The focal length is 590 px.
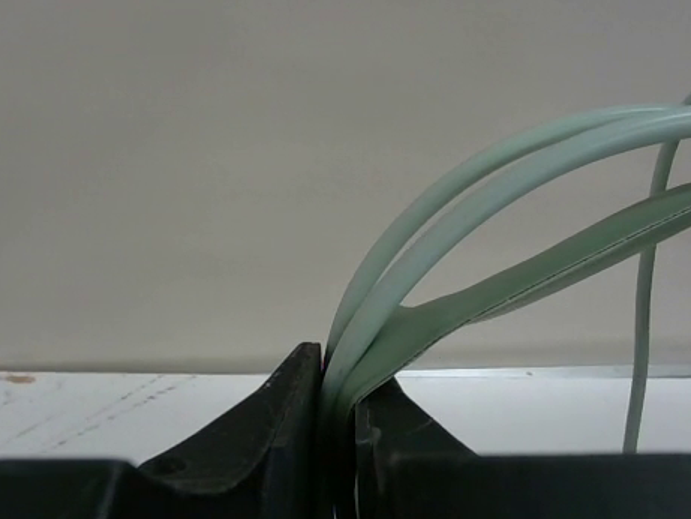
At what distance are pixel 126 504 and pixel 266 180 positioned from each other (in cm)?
47.0

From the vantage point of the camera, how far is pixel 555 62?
0.43 meters

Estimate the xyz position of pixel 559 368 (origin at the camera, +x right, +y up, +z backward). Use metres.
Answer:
(0.284, -0.144, -0.757)

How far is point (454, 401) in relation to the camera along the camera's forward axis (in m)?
0.70

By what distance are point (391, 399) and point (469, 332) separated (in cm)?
60.7

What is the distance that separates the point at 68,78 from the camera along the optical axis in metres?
0.42

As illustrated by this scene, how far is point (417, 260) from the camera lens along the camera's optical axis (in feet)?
0.38

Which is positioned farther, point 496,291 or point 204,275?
point 204,275

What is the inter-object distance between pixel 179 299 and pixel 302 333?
141 mm

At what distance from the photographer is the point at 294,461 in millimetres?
86

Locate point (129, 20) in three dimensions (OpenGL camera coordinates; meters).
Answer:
(-0.139, 0.154, -0.391)

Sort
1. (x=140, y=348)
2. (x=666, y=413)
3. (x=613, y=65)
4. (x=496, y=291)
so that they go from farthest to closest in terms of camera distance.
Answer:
(x=666, y=413)
(x=140, y=348)
(x=613, y=65)
(x=496, y=291)

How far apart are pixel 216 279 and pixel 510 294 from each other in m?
0.50

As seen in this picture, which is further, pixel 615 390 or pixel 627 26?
pixel 615 390

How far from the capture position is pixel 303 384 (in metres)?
0.11

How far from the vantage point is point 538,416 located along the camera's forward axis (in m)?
0.70

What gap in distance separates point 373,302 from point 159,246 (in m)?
0.46

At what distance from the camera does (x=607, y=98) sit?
462 mm

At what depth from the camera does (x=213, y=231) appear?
1.752 feet

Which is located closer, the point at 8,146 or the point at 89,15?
the point at 89,15

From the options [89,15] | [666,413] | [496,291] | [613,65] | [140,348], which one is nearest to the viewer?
[496,291]

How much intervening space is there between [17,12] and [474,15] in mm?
294

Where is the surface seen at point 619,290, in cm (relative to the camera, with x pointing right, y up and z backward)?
(31.4, -3.5, -65.4)
